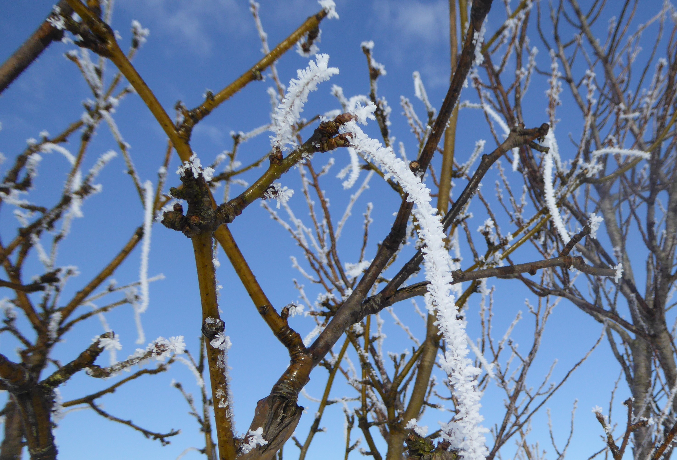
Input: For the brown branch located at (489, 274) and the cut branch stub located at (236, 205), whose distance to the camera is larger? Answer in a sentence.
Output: Ranking the brown branch located at (489, 274) and the cut branch stub located at (236, 205) by depth, the farther comes out as the brown branch.
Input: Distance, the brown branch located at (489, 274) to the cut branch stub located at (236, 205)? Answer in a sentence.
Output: Taking depth into account, the brown branch located at (489, 274) and the cut branch stub located at (236, 205) are 9.7 inches apart.
